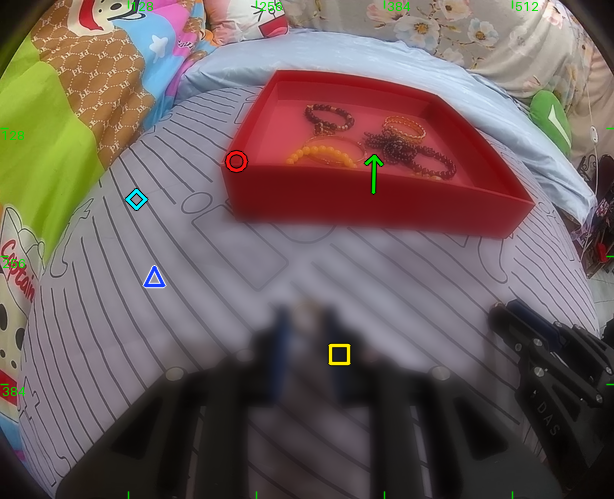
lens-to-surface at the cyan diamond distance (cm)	17.0
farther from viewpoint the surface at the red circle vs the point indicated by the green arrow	point indicated by the green arrow
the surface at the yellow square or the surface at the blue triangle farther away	surface at the blue triangle
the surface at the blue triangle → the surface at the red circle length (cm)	9.4
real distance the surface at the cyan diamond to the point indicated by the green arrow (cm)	22.9
